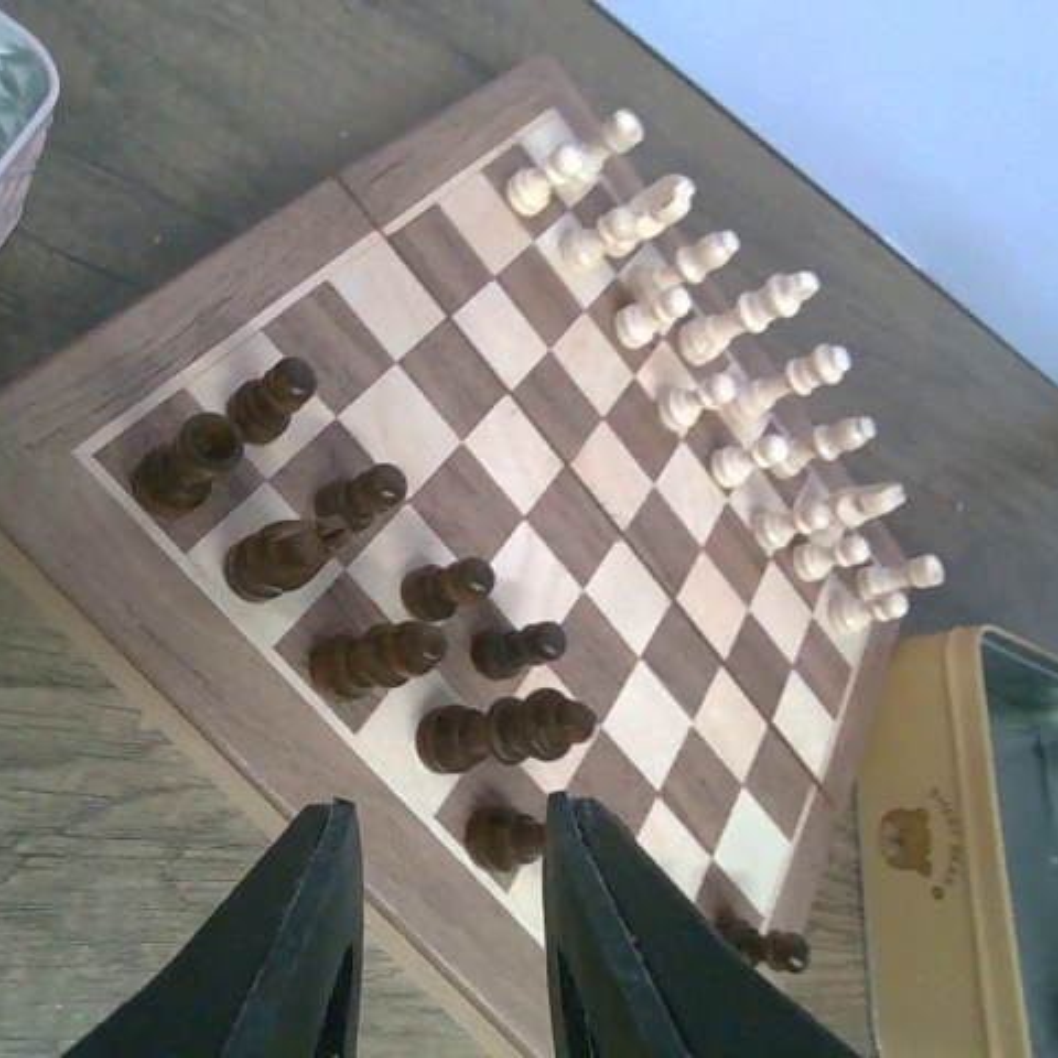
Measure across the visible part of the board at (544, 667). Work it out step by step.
Physical size ≈ 25.3 cm
Endpoints: (223, 249), (731, 909)
Size in pixels = sqrt((731 - 223)^2 + (909 - 249)^2) = 833 px
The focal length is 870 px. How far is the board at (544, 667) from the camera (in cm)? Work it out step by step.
Depth = focal length * physical size / size in pixels = 870 * 25.3 / 833 = 26.4 cm
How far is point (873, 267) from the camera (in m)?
0.53
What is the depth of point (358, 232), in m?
0.26
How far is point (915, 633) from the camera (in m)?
0.44
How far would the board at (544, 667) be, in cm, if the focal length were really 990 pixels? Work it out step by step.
Depth = focal length * physical size / size in pixels = 990 * 25.3 / 833 = 30.1 cm
